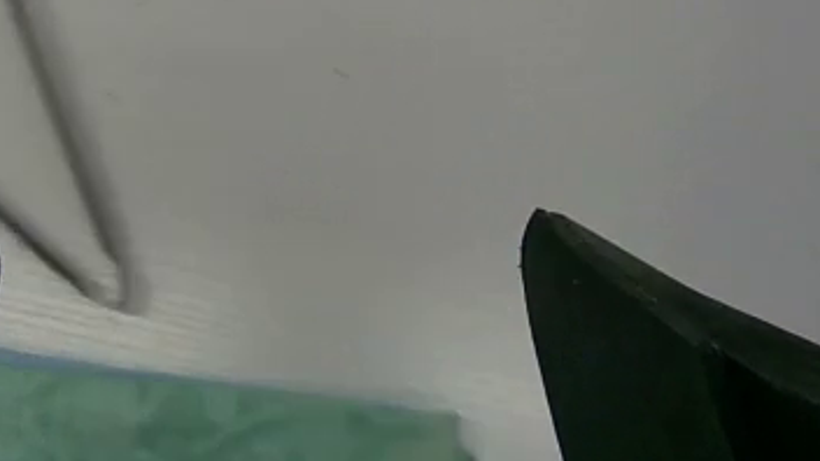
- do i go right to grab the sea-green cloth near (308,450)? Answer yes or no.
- Yes
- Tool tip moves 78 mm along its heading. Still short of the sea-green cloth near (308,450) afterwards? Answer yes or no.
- No
